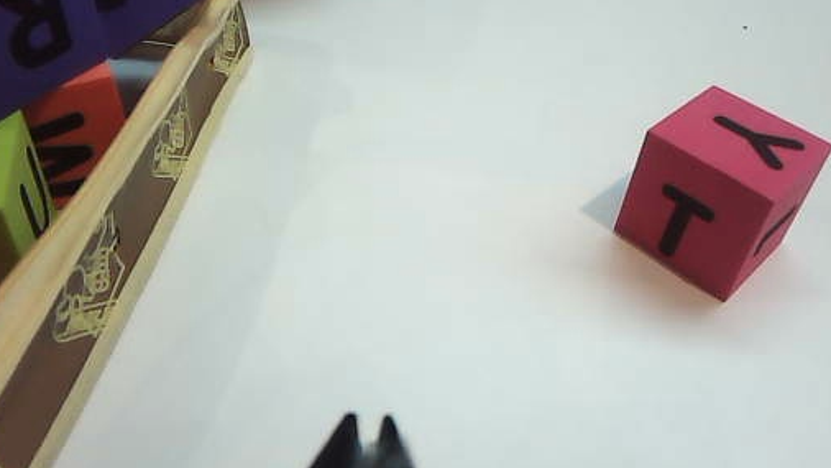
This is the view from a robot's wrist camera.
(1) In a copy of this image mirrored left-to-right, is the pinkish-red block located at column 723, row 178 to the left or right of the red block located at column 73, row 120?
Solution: Left.
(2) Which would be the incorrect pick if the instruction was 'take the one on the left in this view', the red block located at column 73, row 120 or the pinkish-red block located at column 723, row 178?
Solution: The pinkish-red block.
